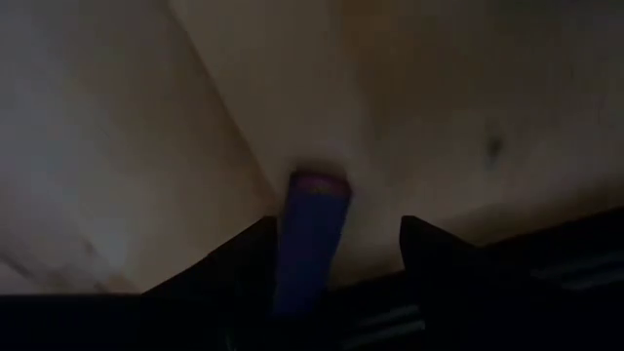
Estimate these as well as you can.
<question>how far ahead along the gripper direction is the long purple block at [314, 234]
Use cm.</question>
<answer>approximately 2.7 cm</answer>
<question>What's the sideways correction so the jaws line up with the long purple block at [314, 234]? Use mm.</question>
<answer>10 mm left</answer>
